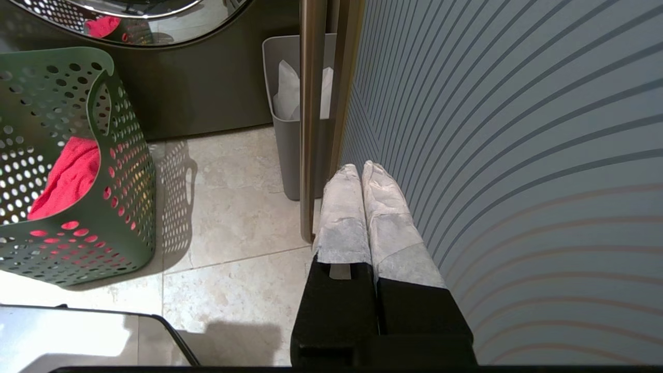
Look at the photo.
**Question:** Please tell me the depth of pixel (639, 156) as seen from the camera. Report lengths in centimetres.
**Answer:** Approximately 13.2 cm.

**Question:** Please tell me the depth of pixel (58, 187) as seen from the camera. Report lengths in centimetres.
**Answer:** Approximately 64.1 cm.

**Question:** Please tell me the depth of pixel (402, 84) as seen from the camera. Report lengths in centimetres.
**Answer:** Approximately 30.3 cm.

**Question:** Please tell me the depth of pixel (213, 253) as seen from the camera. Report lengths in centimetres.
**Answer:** Approximately 75.8 cm.

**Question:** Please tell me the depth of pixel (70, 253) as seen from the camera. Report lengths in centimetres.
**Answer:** Approximately 55.1 cm.

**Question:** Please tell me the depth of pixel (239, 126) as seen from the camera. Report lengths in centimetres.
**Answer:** Approximately 92.0 cm.

